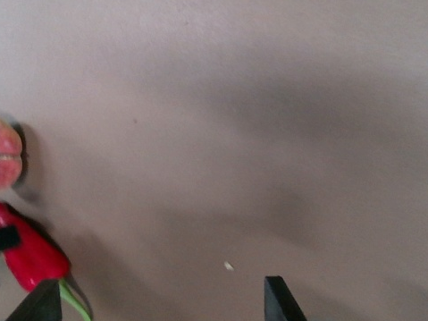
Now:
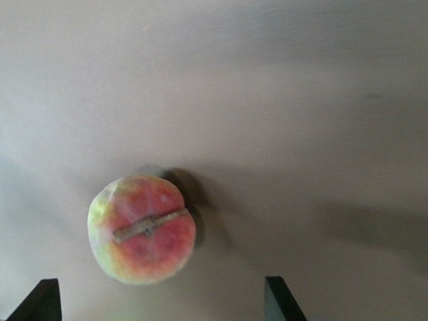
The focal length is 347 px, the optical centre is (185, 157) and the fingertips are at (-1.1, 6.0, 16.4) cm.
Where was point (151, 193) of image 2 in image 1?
out of view
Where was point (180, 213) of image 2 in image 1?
[14, 158]
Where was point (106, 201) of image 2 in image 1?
out of view
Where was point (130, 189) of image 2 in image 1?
out of view
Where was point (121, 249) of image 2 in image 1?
out of view
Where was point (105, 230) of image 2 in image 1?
out of view
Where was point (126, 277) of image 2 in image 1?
out of view
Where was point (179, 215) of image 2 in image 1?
[12, 159]
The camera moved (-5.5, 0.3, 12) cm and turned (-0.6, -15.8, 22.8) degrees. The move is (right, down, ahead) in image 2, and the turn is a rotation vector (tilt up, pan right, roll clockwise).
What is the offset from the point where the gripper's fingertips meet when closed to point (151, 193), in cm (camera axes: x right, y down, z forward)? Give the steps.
Match in image 1: out of view, so can't triangulate
Depth by eye ≈ 23.9 cm
Right of the camera = (x − centre x) × depth ÷ focal length = (151 − 185) × 23.9 ÷ 347 = -2.3 cm
Down from the camera = (y − centre y) × depth ÷ focal length = (193 − 157) × 23.9 ÷ 347 = 2.5 cm
Offset = (right, down, depth) − fingertips = (-2.3, 2.5, 23.9) − (-1.1, 6.0, 16.4) = (-1.2, -3.5, 7.5) cm
If I closed now, would that point be between the fingertips? no
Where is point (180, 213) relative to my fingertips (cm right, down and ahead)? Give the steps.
Match in image 1: (14, 158)
Lens distortion: small
Without the rotation = (14, 158) rotated by (0.6, 15.8, -22.8) degrees = (130, 197)
Shift in x = 130 − 180 = -50 px
Pixels from centre = 130 − 185 = -55 px
Depth = (focal length × move right − pixels from centre × move ahead) ÷ shift = (347 × (-5.5) − (-55) × 12) ÷ (-50) = (-1908.5 − (-660)) ÷ (-50) = -1248.5 ÷ (-50) = 25.0 cm
Right of the camera = (x − centre x) × depth ÷ focal length = (180 − 185) × 25.0 ÷ 347 = -0.4 cm
Down from the camera = (y − centre y) × depth ÷ focal length = (213 − 157) × 25.0 ÷ 347 = 4.0 cm
Offset = (right, down, depth) − fingertips = (-0.4, 4.0, 25.0) − (-1.1, 6.0, 16.4) = (0.7, -2.0, 8.6) cm
If I closed now, would that point be between the fingertips? no
